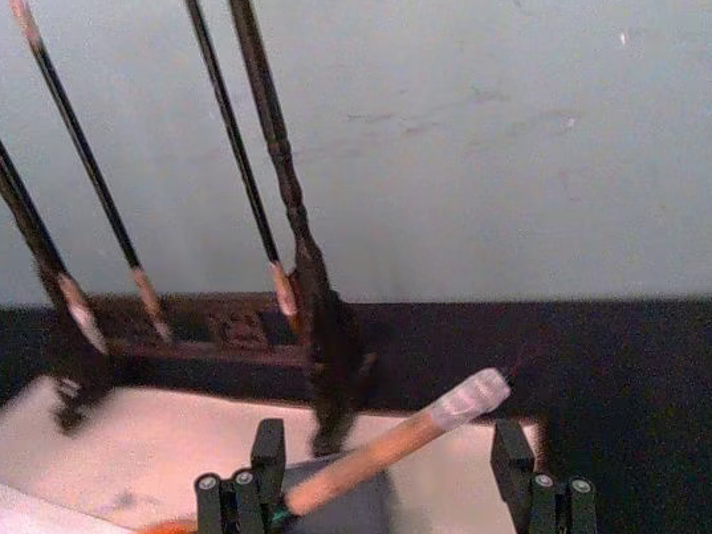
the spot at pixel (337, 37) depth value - 41.9 centimetres
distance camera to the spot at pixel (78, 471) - 40.7 centimetres
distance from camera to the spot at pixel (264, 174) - 51.0 centimetres
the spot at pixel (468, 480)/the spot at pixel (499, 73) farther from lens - the spot at pixel (499, 73)
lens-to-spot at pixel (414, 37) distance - 39.9 centimetres
